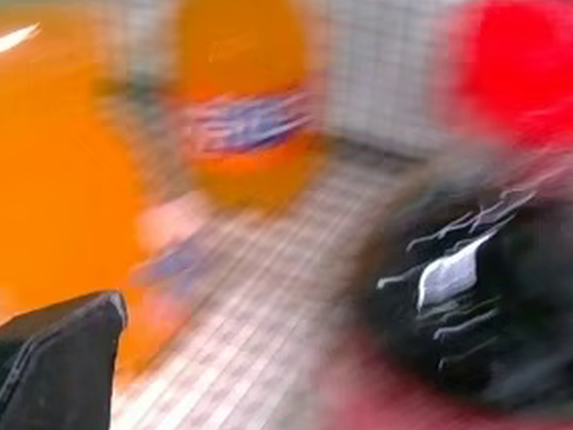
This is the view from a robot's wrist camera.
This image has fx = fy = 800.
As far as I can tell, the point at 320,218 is 358 mm from the camera.
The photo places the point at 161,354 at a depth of 290 mm.
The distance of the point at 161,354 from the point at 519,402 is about 177 mm.
